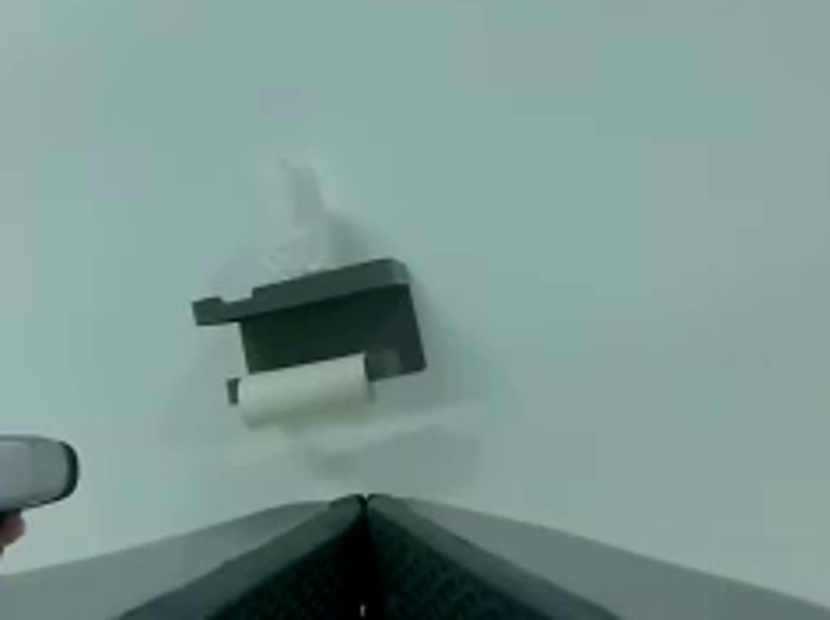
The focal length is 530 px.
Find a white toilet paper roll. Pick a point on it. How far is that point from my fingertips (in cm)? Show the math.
Where the fingertips would meet: at (339, 495), depth ≈ 10.7 cm
White toilet paper roll: at (306, 390), depth ≈ 38.7 cm
Ahead = object depth - fingertip depth = 38.7 - 10.7 = 28.0 cm
Right of the fingertips ≈ -4.2 cm
Down from the fingertips ≈ 5.5 cm
Total distance = sqrt(ahead^2 + right^2 + down^2) = sqrt(28.0^2 + (-4.2)^2 + 5.5^2) = 28.8 cm
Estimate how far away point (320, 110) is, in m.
0.511
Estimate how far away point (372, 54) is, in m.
0.507
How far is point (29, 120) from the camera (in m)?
0.586
